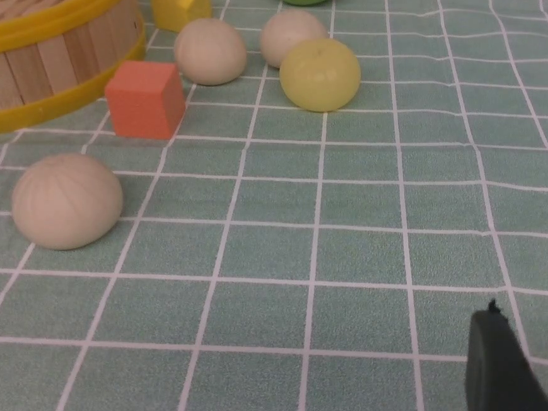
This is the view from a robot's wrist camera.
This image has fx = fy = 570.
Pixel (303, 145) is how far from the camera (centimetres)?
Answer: roughly 36.8 cm
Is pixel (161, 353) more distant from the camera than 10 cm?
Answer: yes
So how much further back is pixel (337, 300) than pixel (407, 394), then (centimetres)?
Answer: roughly 4.0 cm
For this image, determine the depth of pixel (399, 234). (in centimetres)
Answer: roughly 30.3 cm
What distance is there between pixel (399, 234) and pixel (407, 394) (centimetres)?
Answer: roughly 9.5 cm
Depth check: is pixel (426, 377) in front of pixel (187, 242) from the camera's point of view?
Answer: yes
